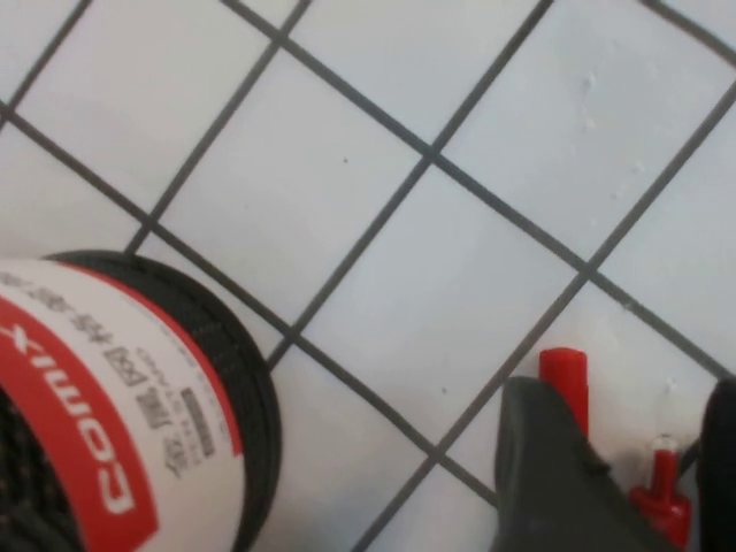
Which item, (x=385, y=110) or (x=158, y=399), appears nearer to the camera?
(x=158, y=399)

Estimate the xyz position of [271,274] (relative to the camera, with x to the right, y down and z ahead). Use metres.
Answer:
(-0.019, -0.002, 0.147)

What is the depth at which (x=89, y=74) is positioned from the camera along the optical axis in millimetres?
150

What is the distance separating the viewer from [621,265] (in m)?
0.137

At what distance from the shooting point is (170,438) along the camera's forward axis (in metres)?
0.098

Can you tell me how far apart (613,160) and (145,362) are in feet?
0.310

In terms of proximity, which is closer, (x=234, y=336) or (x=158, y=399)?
(x=158, y=399)

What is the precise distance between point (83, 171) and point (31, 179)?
0.012 meters

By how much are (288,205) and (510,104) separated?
49 mm

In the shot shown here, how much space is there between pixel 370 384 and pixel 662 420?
5.8 cm

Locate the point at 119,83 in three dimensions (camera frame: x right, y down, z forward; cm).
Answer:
(-5.1, -4.3, 14.9)

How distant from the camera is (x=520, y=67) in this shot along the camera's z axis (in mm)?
138

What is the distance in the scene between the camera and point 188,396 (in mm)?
108

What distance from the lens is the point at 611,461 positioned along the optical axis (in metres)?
0.139

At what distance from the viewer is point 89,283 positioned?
111mm

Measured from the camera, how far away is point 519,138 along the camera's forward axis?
0.139 metres

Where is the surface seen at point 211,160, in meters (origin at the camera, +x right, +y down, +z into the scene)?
(-0.032, -0.026, 0.148)

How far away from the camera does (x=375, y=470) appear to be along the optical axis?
0.478ft

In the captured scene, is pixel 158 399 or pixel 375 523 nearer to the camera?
pixel 158 399

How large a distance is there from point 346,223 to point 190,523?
0.069 m
